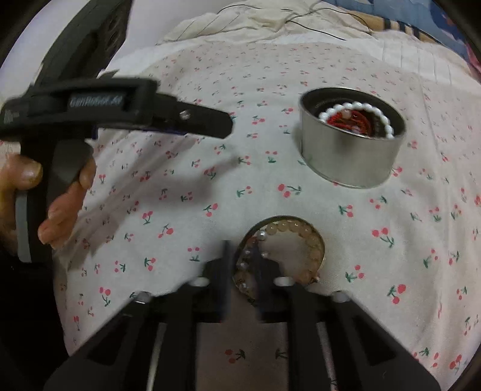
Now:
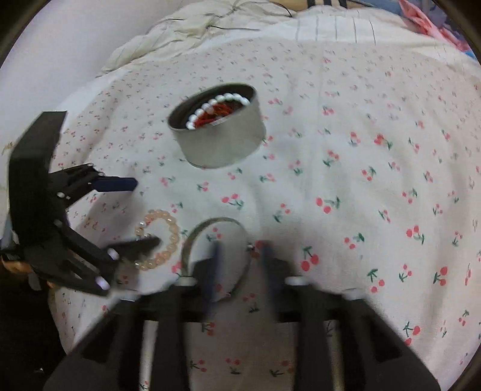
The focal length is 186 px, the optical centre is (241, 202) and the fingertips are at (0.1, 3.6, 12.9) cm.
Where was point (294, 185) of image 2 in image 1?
[437, 231]
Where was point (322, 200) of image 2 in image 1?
[449, 252]
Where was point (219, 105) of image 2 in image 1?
[357, 113]
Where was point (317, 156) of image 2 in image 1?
[449, 208]
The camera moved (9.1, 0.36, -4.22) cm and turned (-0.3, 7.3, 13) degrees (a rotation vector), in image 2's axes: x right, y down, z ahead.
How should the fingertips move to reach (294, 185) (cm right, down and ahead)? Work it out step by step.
Match in image 1: (437, 231)
Lens distortion: too large to triangulate
Depth ≈ 13.5 cm
Right of the camera ≈ 4.0 cm
Down from the camera ≈ -1.3 cm
From the fingertips = (right, down, depth) - fingertips = (4.0, -1.3, 13.5) - (0.1, 3.6, 12.9) = (3.9, -4.9, 0.6) cm
Between the fingers? no
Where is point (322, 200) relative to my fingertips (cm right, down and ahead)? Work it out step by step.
Match in image 1: (449, 252)
Lens distortion: too large to triangulate
Depth ≈ 12.2 cm
Right of the camera ≈ 5.7 cm
Down from the camera ≈ -0.1 cm
From the fingertips = (right, down, depth) - fingertips = (5.7, -0.1, 12.2) - (0.1, 3.6, 12.9) = (5.6, -3.7, -0.7) cm
Between the fingers? no
